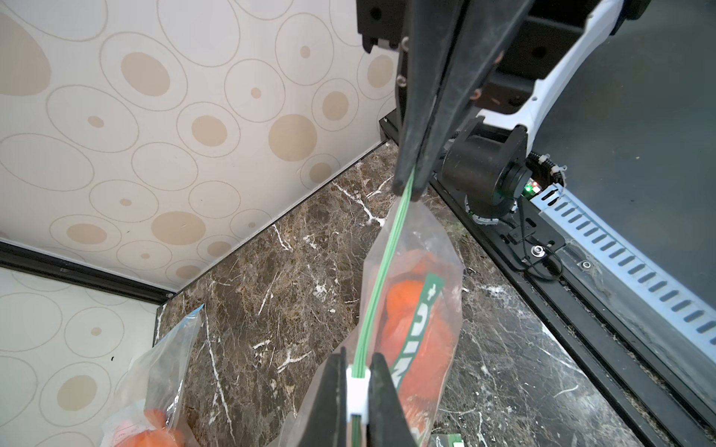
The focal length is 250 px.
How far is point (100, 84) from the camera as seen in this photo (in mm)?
378

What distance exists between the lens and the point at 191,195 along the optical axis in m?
0.55

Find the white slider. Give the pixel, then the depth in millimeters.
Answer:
(357,381), 81 millimeters

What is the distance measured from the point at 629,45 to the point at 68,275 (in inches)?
44.09

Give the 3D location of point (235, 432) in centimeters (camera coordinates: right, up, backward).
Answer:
(-19.5, -32.1, -40.8)

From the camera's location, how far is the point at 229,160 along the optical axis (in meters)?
0.53

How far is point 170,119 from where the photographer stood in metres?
0.44

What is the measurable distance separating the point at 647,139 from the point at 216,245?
845 millimetres

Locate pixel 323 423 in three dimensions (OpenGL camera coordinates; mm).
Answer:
(-8, -48, -64)

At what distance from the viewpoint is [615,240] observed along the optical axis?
1.000 feet

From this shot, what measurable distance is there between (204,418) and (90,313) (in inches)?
14.30

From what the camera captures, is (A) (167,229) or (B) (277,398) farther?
(A) (167,229)

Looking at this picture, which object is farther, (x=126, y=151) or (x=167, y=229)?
(x=167, y=229)

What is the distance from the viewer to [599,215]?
323 millimetres

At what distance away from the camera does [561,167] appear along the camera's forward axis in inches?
14.41

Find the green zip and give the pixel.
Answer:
(382, 278)

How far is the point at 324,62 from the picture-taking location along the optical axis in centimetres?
46.8

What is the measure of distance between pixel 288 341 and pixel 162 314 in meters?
0.41

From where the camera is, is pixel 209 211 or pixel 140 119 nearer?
pixel 140 119
